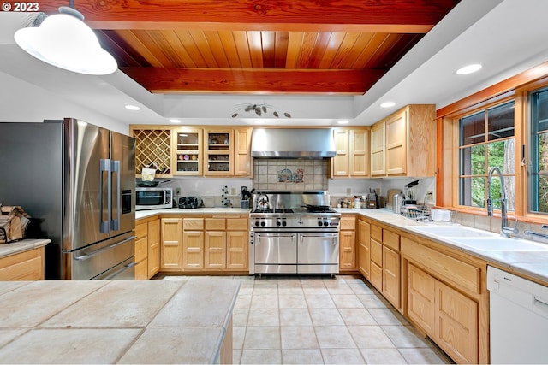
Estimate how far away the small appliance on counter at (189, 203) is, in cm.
363.9
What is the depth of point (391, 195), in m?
3.52
